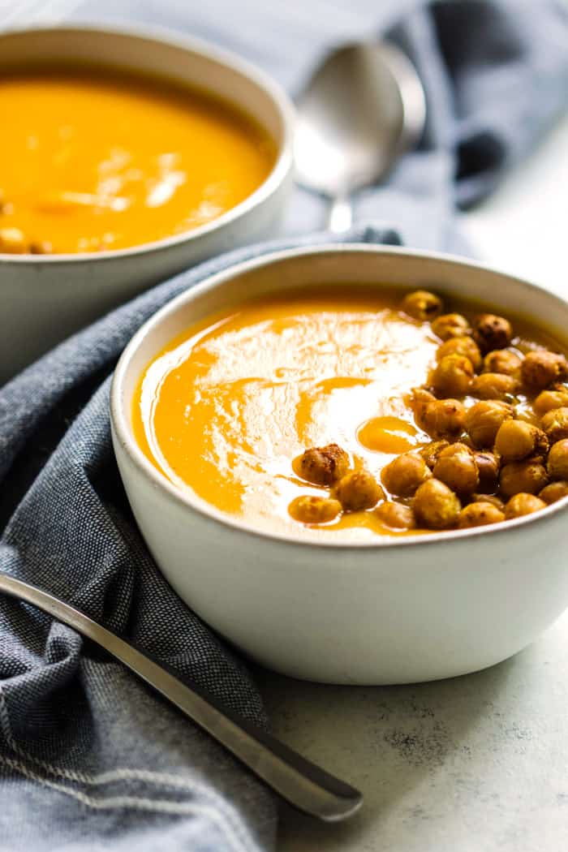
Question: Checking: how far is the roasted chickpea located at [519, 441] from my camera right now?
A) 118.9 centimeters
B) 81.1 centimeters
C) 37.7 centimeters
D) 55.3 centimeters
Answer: C

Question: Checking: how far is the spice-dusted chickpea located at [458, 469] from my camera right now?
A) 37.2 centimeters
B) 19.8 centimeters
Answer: A

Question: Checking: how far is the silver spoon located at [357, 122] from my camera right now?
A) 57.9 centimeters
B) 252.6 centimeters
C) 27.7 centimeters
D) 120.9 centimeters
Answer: A

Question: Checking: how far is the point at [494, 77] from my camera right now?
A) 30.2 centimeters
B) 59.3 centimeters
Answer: B

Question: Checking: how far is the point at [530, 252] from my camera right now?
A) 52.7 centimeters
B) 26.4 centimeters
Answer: A

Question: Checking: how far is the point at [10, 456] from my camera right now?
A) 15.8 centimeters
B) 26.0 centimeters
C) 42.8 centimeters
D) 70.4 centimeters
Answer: C

